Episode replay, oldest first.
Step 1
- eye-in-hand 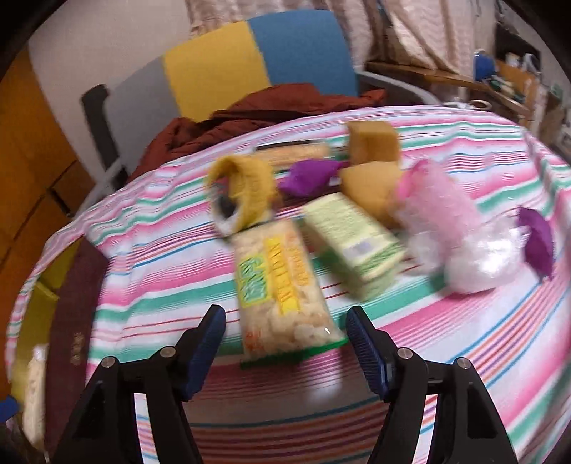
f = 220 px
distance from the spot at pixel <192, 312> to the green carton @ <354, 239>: 0.12 m
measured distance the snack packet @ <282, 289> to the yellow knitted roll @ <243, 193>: 0.07 m
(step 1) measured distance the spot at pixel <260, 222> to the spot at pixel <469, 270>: 0.14 m
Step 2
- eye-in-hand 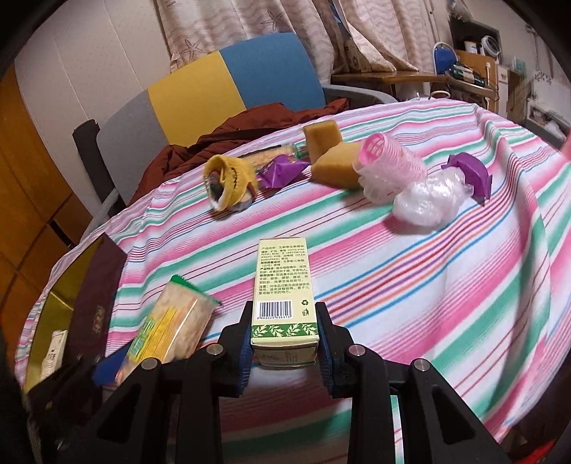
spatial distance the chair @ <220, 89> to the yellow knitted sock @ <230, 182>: 0.82 m
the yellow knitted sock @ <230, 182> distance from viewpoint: 0.21 m
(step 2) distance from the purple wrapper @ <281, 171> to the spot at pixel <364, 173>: 0.10 m
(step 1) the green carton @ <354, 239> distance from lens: 0.12 m
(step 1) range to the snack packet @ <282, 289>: 0.12 m
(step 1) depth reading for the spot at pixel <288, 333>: 0.10 m
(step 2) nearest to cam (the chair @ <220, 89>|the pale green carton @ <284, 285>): the pale green carton
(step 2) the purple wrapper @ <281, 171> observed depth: 0.24 m
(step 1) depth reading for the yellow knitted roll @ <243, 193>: 0.14 m
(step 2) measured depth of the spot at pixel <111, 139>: 0.70 m
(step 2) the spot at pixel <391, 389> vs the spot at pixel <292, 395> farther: the spot at pixel <292, 395>
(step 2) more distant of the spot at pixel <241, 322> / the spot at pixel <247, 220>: the spot at pixel <247, 220>
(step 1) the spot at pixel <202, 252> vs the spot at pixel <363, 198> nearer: the spot at pixel <363, 198>
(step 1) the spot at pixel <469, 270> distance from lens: 0.09 m
